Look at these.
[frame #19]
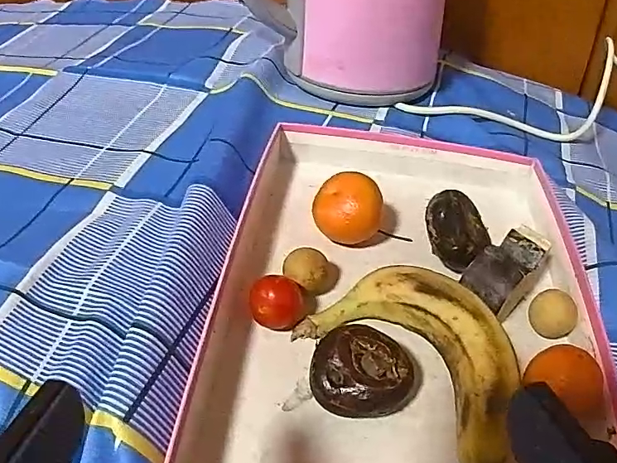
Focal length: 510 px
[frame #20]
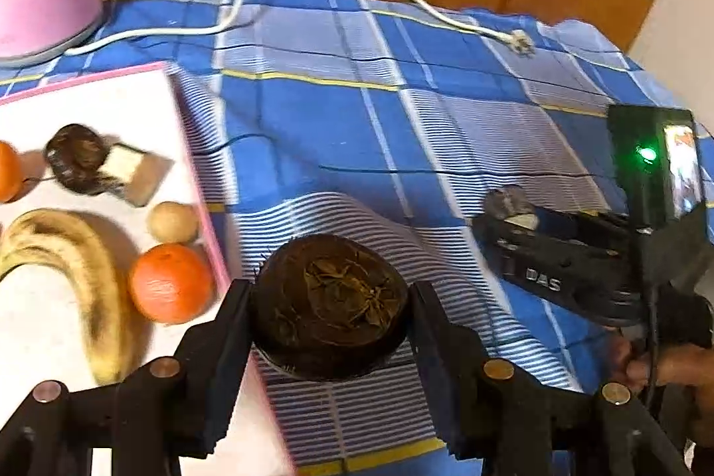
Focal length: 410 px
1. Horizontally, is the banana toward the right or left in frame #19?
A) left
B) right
B
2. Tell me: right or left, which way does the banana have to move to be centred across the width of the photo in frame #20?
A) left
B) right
B
